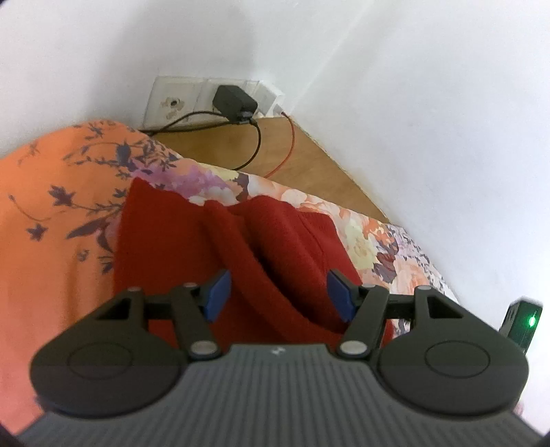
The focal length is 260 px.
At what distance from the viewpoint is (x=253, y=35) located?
338 millimetres

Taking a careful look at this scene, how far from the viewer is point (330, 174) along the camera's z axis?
582mm

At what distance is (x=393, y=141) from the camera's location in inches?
20.91

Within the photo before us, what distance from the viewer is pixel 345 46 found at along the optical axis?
1.649ft

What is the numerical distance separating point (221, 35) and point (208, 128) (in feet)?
0.586

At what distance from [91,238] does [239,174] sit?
21.6 cm

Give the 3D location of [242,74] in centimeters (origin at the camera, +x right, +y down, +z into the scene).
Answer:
(-6.5, -24.8, 40.6)

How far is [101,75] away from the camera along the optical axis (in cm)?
21.3

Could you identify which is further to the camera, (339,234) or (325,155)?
(325,155)

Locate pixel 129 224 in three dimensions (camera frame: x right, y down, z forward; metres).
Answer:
(-0.136, 0.010, 0.204)

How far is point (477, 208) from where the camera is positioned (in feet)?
1.500

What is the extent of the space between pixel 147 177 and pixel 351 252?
333 millimetres

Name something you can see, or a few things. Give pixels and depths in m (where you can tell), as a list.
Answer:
- orange floral bedsheet [57, 213]
- green light [526, 321]
- red garment [220, 240]
- black charger [233, 101]: 0.372 m

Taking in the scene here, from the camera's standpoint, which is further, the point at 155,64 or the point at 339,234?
the point at 339,234

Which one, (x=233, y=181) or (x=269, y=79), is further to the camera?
(x=269, y=79)

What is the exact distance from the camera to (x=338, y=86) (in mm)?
555

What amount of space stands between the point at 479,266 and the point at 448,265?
89mm

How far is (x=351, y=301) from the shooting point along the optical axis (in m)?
0.098
